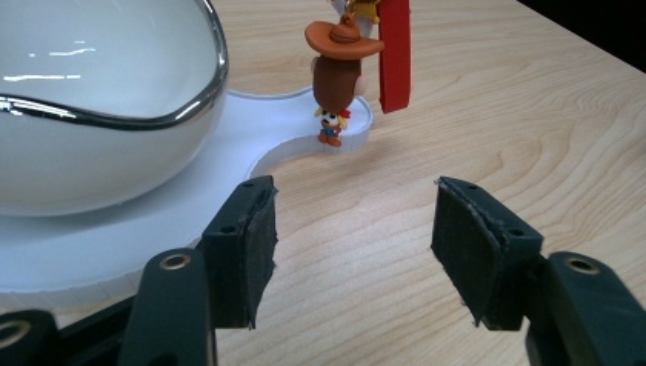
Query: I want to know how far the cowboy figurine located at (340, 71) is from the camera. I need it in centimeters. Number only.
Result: 17.2
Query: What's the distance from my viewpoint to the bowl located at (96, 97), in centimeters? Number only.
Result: 18.6
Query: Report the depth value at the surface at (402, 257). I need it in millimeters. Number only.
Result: 186
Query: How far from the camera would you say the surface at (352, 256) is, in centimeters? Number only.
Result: 18.2
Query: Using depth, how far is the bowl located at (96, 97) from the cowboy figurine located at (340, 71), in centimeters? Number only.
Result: 13.8
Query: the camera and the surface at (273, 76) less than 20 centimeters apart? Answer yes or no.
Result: No.
